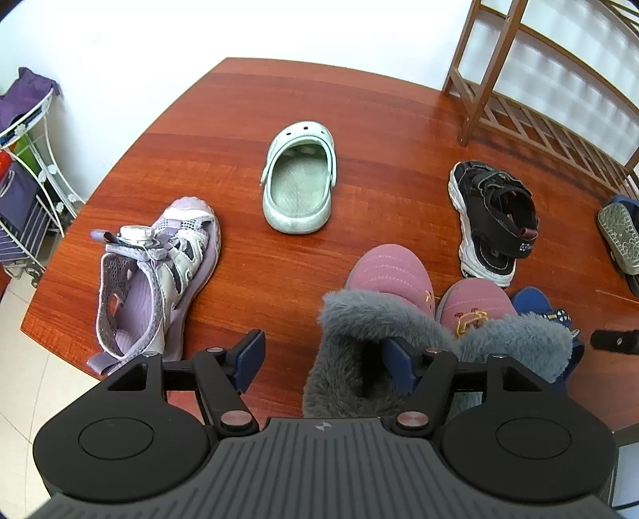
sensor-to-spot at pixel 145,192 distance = 12.6 inches
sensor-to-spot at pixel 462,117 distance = 20.3 inches
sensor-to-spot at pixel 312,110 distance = 17.6 inches
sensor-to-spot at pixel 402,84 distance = 21.9 inches
